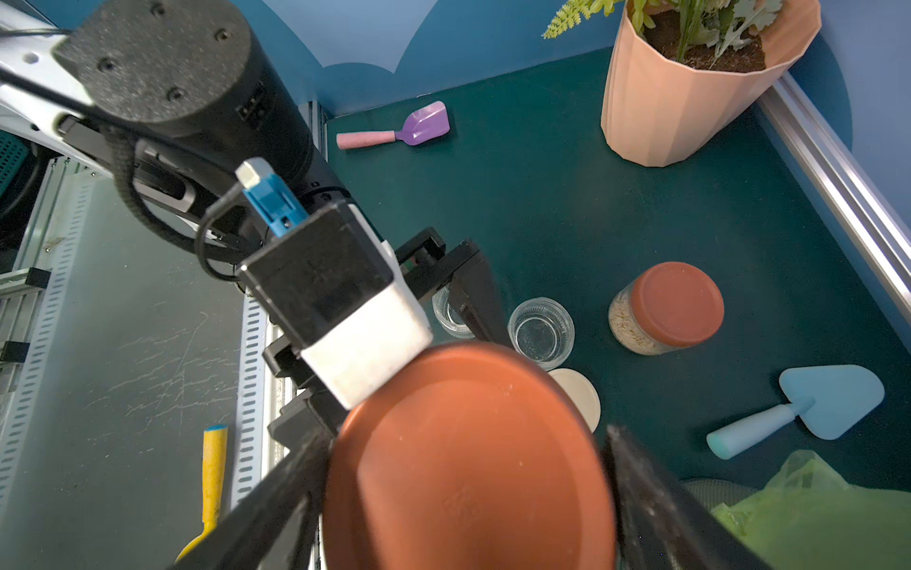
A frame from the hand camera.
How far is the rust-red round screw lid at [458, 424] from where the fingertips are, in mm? 19
